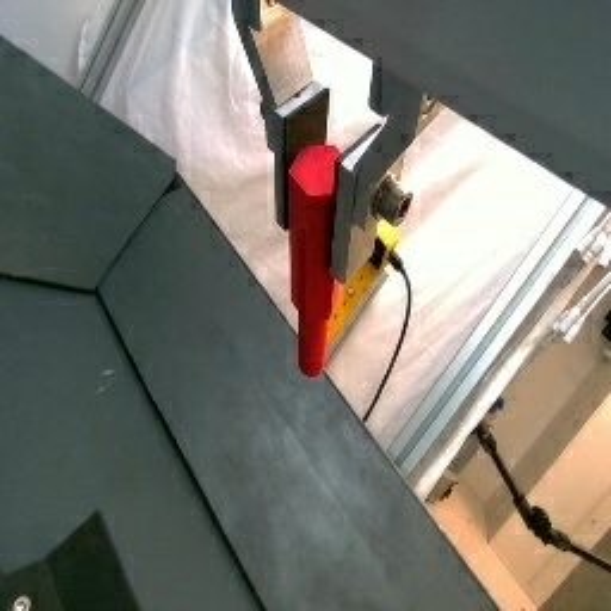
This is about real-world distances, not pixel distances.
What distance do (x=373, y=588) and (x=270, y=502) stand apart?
13.3 centimetres

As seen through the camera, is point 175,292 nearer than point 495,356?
No

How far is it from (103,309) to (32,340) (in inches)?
5.19

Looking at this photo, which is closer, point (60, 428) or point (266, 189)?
point (60, 428)

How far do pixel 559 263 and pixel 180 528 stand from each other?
1.662 feet

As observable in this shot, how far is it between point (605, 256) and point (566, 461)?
2.70m

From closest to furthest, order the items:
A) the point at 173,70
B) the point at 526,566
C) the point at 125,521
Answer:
the point at 125,521, the point at 173,70, the point at 526,566

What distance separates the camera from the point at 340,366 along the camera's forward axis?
1.892ft

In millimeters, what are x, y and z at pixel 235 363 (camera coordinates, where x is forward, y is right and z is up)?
(513, -87, -57)

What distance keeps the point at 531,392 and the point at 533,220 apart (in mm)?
2691

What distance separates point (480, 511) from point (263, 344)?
284.5cm

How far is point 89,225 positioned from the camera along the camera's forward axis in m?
0.52

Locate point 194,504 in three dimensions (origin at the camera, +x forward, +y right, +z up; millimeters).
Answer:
(421, -117, -167)

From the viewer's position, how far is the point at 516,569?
8.374ft

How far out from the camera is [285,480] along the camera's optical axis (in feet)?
1.47

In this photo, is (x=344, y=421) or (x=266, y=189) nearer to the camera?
(x=344, y=421)

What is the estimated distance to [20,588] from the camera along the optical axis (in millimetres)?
253

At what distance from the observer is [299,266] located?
14.4 cm

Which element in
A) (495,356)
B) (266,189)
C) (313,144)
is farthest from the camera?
(266,189)

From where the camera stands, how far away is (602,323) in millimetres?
2595

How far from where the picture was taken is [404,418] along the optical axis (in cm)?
54.1

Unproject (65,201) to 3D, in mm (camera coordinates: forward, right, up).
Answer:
(490, -308, 106)

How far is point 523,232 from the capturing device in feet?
1.68
